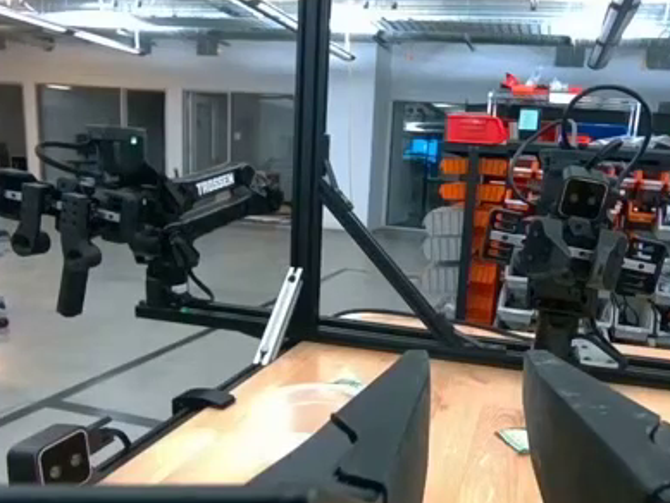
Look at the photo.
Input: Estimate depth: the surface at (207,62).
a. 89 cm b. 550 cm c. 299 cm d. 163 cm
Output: b.
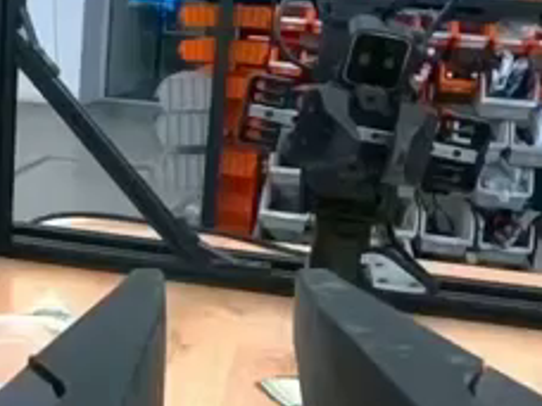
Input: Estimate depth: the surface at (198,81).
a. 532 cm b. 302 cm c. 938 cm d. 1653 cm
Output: b.
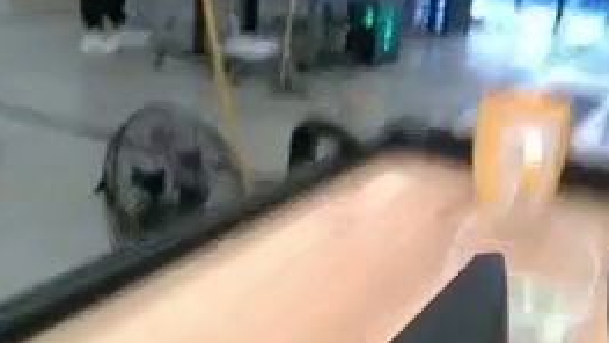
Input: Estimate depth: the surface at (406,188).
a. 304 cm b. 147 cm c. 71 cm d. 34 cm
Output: c.
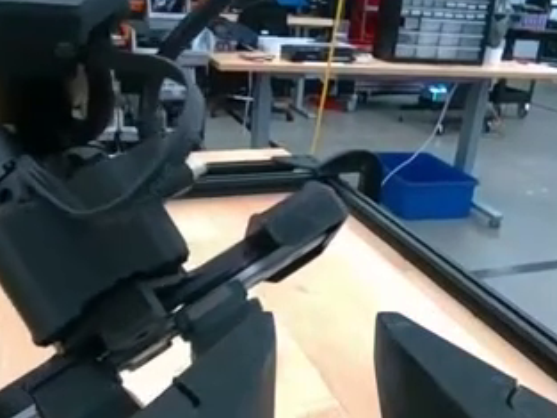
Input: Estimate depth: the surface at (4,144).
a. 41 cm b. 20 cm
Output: b.
